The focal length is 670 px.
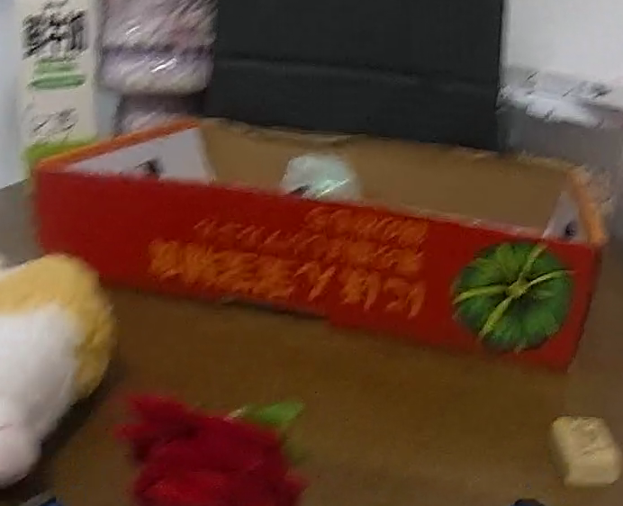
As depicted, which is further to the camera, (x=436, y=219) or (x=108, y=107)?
(x=108, y=107)

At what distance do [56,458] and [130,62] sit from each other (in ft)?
1.439

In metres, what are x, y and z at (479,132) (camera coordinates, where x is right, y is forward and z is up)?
(0.135, 0.524, 0.099)

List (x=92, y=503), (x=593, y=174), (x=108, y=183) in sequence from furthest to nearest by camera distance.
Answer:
(x=593, y=174) → (x=108, y=183) → (x=92, y=503)

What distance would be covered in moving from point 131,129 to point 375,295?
376 mm

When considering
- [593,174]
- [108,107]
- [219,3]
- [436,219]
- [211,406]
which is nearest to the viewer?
[211,406]

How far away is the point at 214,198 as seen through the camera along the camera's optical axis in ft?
1.145

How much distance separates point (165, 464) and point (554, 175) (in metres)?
0.425

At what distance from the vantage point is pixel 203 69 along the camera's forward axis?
591 mm

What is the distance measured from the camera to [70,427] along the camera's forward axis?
0.251 metres

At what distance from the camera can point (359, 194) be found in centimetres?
55.9

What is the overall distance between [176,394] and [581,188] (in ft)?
0.963

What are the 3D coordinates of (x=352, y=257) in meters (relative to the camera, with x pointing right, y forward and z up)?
(0.021, 0.337, -0.002)

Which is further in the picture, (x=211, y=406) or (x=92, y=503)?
(x=211, y=406)

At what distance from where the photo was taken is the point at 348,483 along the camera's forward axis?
0.231 metres

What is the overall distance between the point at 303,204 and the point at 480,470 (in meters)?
0.158

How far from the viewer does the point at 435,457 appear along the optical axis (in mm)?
250

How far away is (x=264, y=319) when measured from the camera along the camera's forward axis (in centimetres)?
35.8

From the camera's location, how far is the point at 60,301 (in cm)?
23.9

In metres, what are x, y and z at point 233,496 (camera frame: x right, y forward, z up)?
(-0.020, 0.164, -0.062)

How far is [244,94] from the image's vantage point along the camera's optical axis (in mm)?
577

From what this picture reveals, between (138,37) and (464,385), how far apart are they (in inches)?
17.19

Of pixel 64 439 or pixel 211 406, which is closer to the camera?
pixel 64 439
